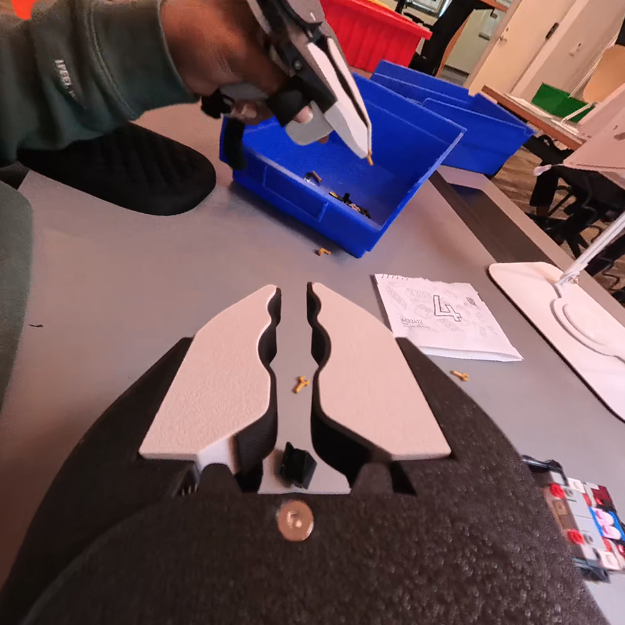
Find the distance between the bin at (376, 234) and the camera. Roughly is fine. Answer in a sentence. The bin at (376, 234) appears at a camera distance of 12 inches.
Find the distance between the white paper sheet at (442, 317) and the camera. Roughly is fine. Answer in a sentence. The white paper sheet at (442, 317) appears at a camera distance of 12 inches.
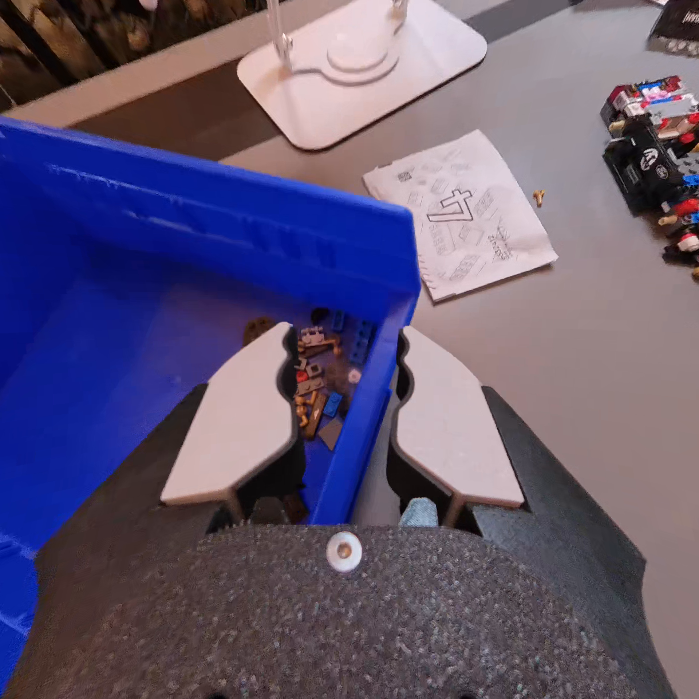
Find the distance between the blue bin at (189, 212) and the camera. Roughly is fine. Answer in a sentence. The blue bin at (189, 212) appears at a camera distance of 7 inches.
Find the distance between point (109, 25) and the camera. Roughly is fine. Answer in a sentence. Point (109, 25) appears at a camera distance of 63 inches.
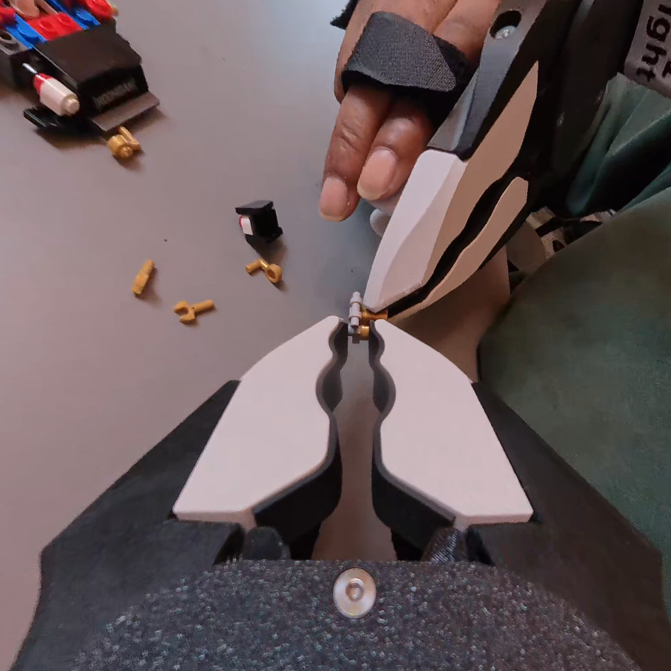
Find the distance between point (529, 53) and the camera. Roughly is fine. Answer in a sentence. Point (529, 53) appears at a camera distance of 4 inches.
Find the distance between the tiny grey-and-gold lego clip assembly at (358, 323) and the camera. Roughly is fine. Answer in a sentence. The tiny grey-and-gold lego clip assembly at (358, 323) appears at a camera distance of 5 inches.
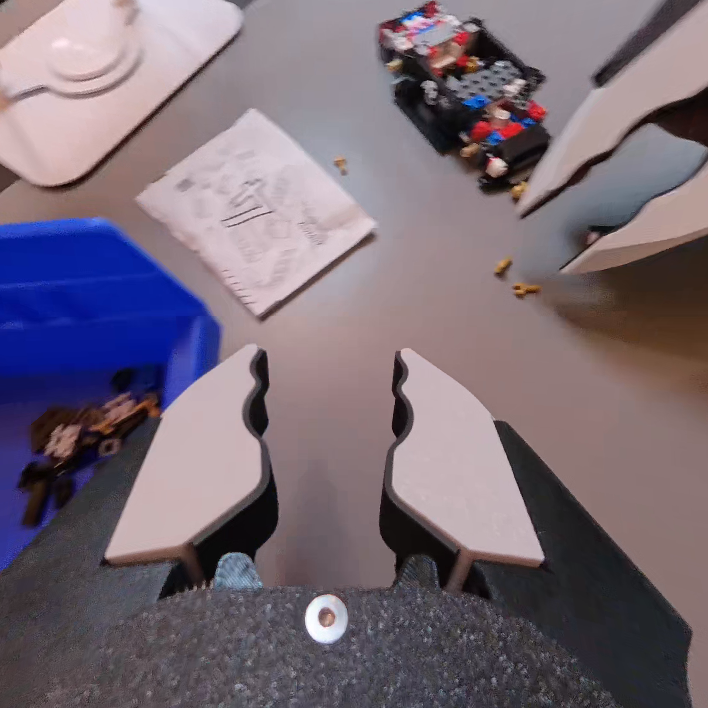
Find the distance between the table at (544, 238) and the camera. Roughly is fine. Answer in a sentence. The table at (544, 238) appears at a camera distance of 9 inches.
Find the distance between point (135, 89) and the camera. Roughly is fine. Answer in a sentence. Point (135, 89) appears at a camera distance of 11 inches.
